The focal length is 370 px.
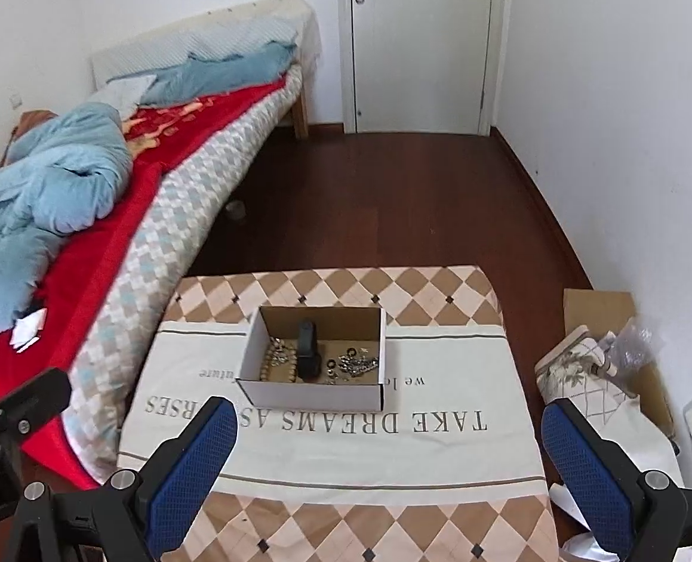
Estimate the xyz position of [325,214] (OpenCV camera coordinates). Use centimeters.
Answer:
(-9.3, -28.9, 158.6)

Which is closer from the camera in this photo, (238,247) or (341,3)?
(238,247)

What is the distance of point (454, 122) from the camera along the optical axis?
214.5 cm

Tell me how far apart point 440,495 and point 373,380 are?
7.13 inches

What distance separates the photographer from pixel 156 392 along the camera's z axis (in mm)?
496

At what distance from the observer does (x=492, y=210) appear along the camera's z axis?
154.8cm

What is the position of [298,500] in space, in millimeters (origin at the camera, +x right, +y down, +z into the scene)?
(-62, 256, 377)

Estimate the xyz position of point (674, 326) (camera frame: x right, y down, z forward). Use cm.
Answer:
(78.8, 10.2, 62.0)

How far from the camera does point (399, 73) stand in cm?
195.5

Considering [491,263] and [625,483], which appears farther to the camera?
[491,263]

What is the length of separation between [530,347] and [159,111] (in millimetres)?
1989

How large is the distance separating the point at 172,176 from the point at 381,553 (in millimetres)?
998

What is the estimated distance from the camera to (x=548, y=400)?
2.332 feet

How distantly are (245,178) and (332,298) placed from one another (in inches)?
60.16

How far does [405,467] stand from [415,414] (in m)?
0.073

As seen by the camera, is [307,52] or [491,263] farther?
[307,52]

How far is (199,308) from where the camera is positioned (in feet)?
2.019

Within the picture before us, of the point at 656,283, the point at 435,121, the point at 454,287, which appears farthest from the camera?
the point at 435,121

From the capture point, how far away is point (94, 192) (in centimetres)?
71.0

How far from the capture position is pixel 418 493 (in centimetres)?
37.1

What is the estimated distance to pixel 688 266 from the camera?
22.65 inches

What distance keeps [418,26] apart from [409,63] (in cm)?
24.7

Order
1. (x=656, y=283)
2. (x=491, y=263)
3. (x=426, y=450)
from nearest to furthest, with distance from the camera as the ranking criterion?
(x=426, y=450), (x=656, y=283), (x=491, y=263)
